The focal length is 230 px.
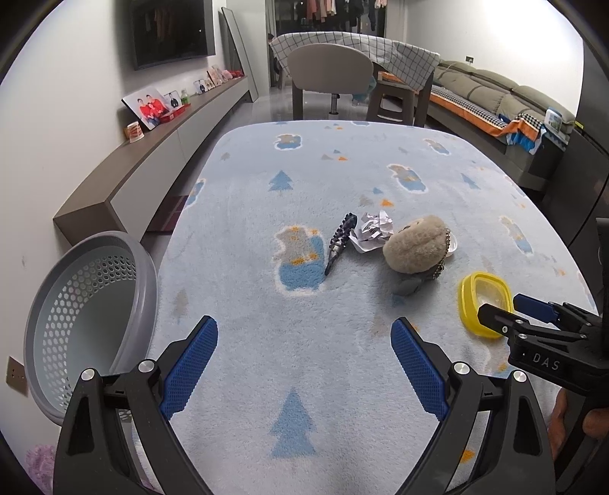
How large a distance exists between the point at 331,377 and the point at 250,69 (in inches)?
139.13

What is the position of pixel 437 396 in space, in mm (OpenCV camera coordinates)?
(46, 49, 61)

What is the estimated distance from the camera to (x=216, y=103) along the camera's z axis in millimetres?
1260

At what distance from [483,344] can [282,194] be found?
0.977ft

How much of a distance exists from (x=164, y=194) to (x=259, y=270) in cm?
77.1

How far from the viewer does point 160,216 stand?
95.1 cm

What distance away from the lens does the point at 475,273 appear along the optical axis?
7.69 inches

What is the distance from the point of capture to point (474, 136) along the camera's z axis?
130.2 cm

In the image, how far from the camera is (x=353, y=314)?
193 mm

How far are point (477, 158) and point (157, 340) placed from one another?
0.71 m

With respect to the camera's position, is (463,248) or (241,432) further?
(463,248)

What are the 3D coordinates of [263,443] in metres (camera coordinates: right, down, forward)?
(-0.029, 0.133, 0.123)

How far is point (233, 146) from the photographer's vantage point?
16.71 inches

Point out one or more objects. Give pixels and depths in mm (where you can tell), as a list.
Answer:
- crumpled paper ball (371, 230): 227 mm
- sofa (506, 95)
- grey perforated basket (88, 316)
- lid (470, 304): 179 mm
- chair (329, 72): 733 mm
- long low shelf (152, 152): 642 mm

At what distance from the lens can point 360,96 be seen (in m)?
1.01

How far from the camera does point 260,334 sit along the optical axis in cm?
18.1

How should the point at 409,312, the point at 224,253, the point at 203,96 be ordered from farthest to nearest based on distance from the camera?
the point at 203,96, the point at 224,253, the point at 409,312

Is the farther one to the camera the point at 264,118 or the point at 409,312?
the point at 264,118
